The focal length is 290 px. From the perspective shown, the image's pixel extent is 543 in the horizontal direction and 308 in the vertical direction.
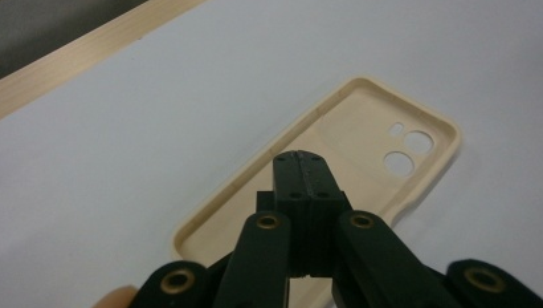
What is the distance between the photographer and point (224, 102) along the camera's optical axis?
0.701ft

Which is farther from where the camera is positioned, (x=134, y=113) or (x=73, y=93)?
(x=73, y=93)

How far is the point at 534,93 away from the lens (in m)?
0.19

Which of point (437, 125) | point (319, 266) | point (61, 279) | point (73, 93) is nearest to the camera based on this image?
point (319, 266)

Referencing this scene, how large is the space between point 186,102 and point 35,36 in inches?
74.90

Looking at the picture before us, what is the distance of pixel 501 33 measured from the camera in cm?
22.1

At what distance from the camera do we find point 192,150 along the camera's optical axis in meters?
0.19

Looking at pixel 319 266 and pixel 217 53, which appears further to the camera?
pixel 217 53

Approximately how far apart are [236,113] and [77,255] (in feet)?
0.42

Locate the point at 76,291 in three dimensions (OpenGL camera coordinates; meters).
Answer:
(-0.103, -0.073, -0.151)

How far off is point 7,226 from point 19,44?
1.90 meters

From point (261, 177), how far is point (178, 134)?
70 mm

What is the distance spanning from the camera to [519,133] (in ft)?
0.57

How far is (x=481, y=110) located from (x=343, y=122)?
0.09 m

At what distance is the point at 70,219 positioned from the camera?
17.4 centimetres

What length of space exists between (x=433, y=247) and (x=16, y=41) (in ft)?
6.94

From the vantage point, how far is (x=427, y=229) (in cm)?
14.9

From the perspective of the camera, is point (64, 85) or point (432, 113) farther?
point (64, 85)

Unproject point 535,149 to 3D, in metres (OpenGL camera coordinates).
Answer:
(0.155, 0.003, -0.167)

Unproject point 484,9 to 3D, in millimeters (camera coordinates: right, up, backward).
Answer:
(177, 120, -237)

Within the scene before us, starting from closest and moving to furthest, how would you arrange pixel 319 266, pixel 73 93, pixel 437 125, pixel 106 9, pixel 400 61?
pixel 319 266
pixel 437 125
pixel 400 61
pixel 73 93
pixel 106 9

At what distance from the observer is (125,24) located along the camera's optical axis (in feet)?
1.06

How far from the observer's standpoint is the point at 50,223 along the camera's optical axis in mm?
174
